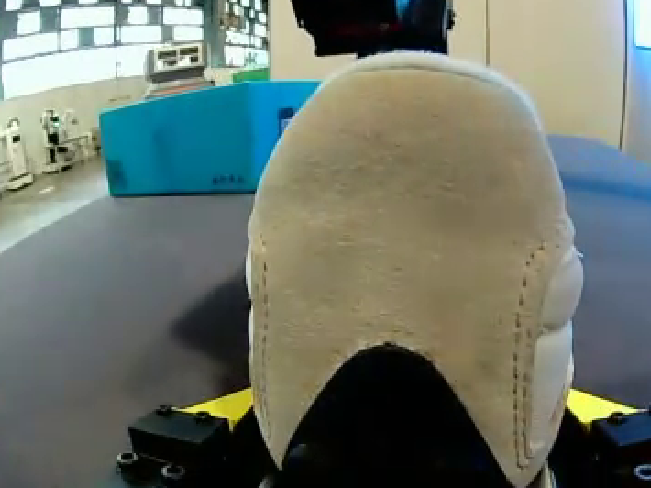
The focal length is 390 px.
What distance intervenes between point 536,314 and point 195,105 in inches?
19.34

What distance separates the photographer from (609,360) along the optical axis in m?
0.145

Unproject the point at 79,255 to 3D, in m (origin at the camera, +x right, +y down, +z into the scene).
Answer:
(-0.263, 0.012, 0.350)

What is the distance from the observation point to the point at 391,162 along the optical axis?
7.4cm

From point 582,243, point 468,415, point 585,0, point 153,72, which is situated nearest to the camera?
point 468,415

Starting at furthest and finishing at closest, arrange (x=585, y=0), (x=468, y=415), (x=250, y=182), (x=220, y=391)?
1. (x=585, y=0)
2. (x=250, y=182)
3. (x=220, y=391)
4. (x=468, y=415)

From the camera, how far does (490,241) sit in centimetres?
7.0

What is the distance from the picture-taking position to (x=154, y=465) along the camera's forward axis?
72 mm

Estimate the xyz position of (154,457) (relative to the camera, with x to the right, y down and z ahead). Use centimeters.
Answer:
(-4.2, 4.8, 7.4)

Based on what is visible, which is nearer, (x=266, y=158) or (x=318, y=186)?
(x=318, y=186)

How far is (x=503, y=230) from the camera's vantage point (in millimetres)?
69

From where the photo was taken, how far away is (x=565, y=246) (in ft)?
0.224

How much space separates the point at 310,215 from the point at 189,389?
0.442ft

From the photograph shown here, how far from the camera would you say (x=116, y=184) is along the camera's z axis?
22.24 inches

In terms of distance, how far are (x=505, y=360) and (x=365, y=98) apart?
6.0 centimetres

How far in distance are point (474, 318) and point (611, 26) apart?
7.600 ft

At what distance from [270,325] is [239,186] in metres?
0.432

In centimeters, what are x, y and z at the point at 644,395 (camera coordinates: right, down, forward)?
(13.7, 7.0, 11.9)

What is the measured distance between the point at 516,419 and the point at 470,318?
2.4 centimetres

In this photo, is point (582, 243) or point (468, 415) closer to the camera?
point (468, 415)

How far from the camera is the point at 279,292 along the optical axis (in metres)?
0.082

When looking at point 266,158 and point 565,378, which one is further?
point 266,158

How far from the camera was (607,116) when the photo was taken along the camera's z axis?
5.338ft
